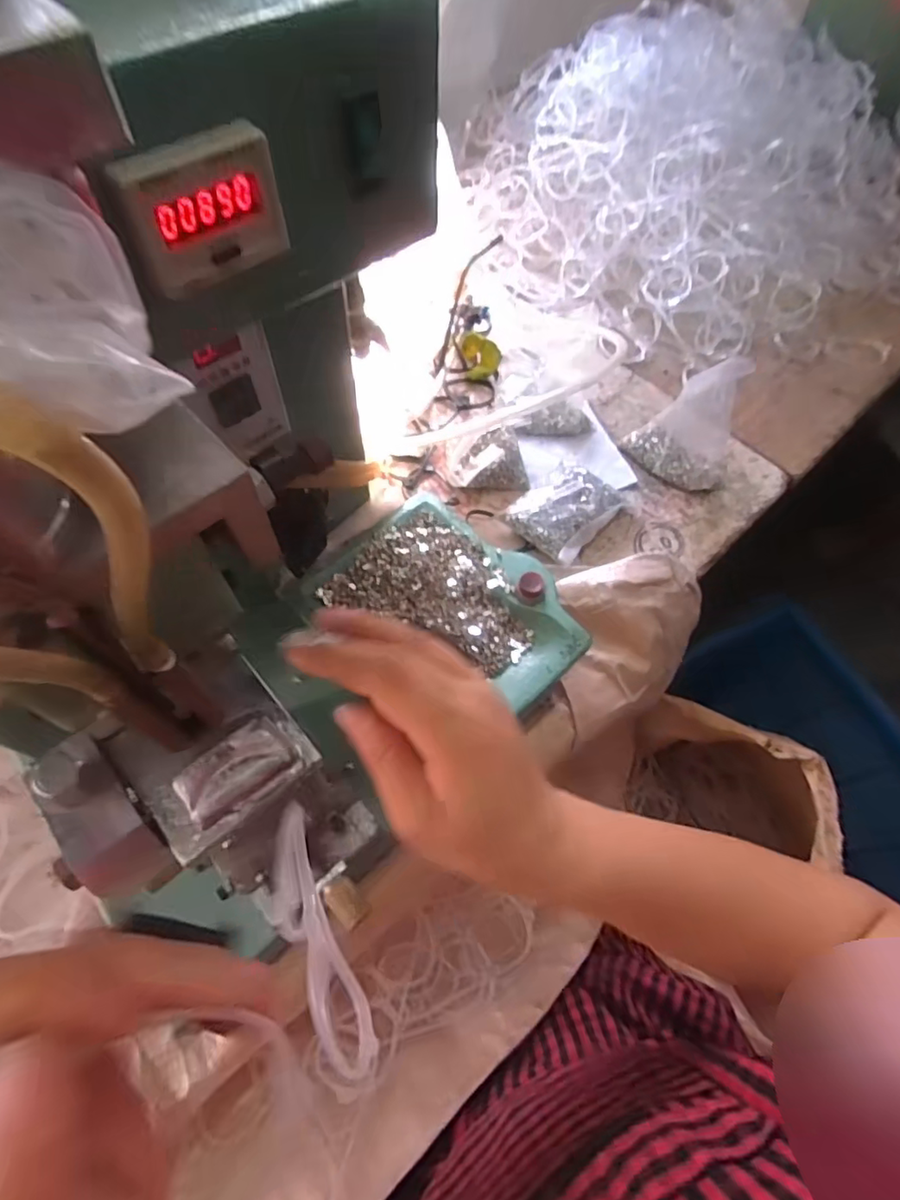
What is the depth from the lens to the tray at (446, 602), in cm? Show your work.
Edges: (360, 540), (570, 670)
True span across the view ≈ 19.9 cm
Apparent span = √((570 - 360)² + (670 - 540)²) = 247 px
Focal length ≈ 590 px
Depth = focal length · true span / apparent span = 590 · 19.9 / 247 = 47.5 cm
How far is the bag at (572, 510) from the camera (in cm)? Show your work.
Edges: (594, 474), (529, 545)
True span across the view ≈ 10.3 cm
Apparent span = √((594 - 529)² + (545 - 474)²) = 96 px
Depth = focal length · true span / apparent span = 590 · 10.3 / 96 = 63.3 cm
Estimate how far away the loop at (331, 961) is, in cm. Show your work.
Edges: (278, 829), (362, 1082)
True span across the view ≈ 13.7 cm
Apparent span = √((362 - 278)² + (1082 - 829)²) = 267 px
Depth = focal length · true span / apparent span = 590 · 13.7 / 267 = 30.3 cm
